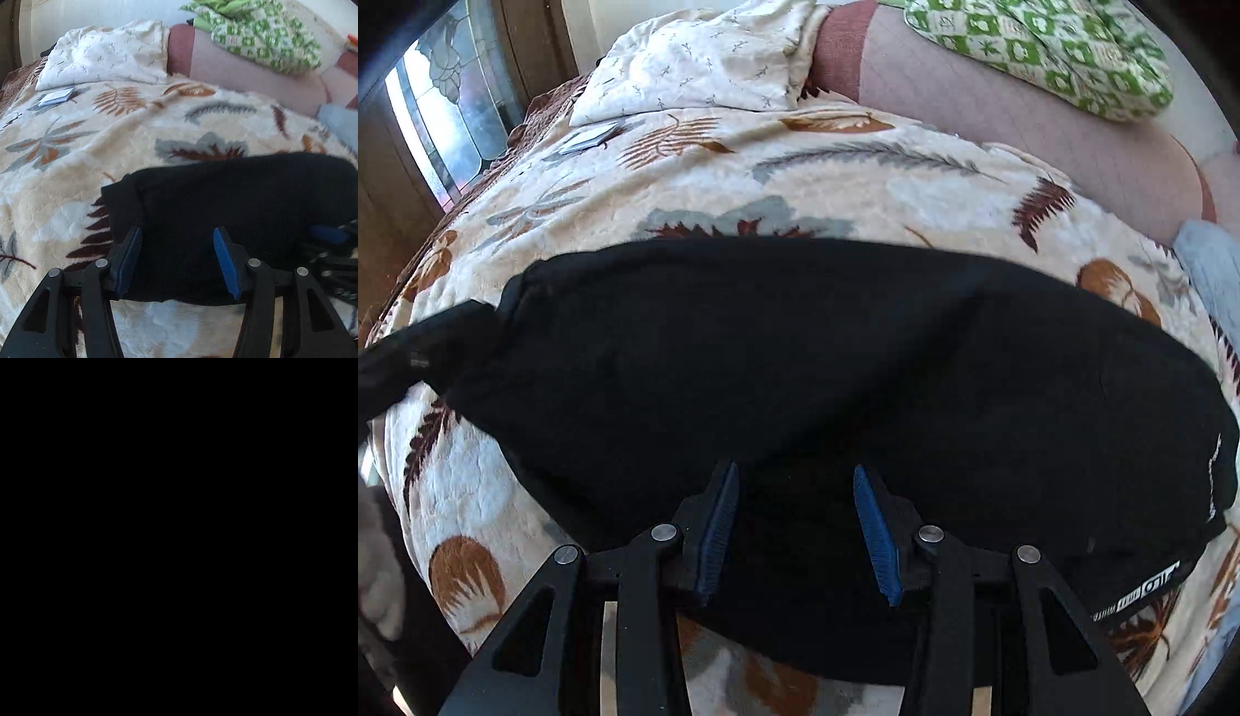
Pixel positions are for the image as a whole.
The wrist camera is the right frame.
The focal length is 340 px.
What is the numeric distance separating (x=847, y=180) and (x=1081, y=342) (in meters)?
0.21

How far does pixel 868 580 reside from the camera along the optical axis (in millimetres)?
108

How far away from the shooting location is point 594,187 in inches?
10.00

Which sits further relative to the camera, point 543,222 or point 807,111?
point 807,111

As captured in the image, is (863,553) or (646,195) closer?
(863,553)

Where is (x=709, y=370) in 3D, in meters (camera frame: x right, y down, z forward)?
(-0.033, -0.004, 0.130)

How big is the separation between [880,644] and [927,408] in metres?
0.09

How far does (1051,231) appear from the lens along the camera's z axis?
22.3 centimetres

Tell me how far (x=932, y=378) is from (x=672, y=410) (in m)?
0.10

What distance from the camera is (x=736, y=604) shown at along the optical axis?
0.10 meters

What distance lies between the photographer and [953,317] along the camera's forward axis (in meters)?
0.12

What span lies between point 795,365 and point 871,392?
0.03 meters

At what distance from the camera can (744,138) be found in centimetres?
27.8

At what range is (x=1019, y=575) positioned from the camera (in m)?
0.06

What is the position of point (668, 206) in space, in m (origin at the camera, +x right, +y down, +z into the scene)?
(-0.099, -0.137, 0.229)

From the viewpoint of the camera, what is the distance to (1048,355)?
13.2 cm

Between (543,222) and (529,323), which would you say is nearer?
(529,323)

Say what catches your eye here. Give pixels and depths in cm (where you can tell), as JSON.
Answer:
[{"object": "pants", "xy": [800, 358], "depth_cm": 12.6}, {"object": "stained-glass window", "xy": [440, 111]}]
